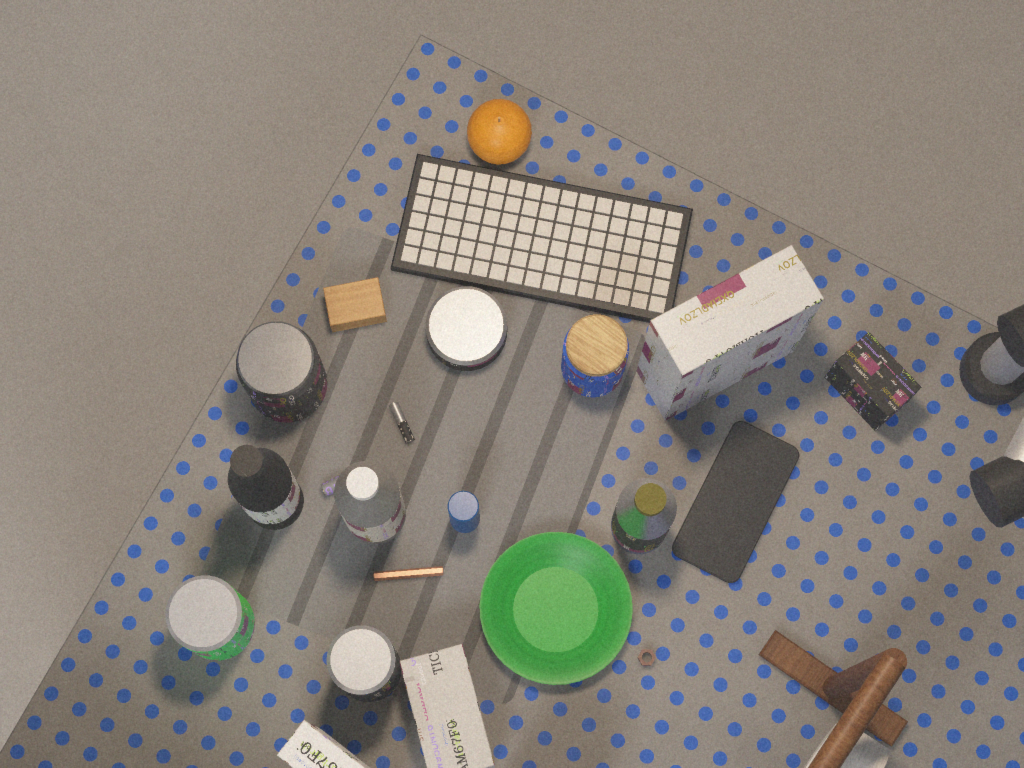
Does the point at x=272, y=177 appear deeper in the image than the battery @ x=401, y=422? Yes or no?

yes

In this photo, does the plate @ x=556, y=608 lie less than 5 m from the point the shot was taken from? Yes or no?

yes

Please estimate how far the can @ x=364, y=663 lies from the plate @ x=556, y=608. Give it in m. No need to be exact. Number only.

0.2

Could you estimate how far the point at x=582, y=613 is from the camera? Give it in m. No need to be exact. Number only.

2.0

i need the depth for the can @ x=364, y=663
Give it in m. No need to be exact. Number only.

1.9

